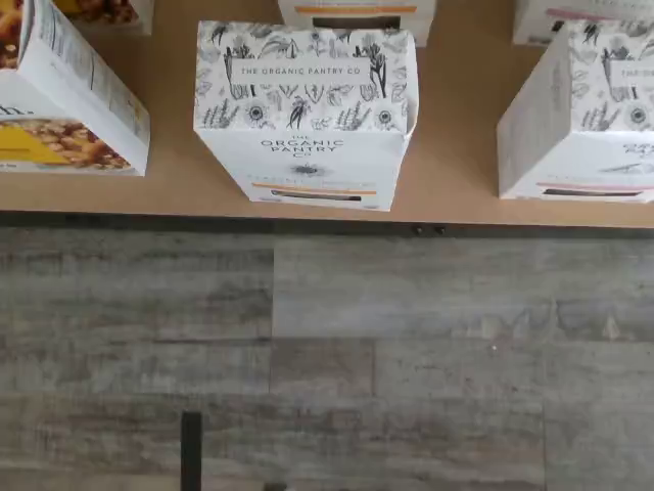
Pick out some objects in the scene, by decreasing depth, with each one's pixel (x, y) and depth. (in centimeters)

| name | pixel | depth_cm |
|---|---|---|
| white patterned cardboard box | [63, 109] | 38.3 |
| white patterned cardboard box | [328, 118] | 33.7 |
| white patterned cardboard box | [580, 127] | 33.6 |

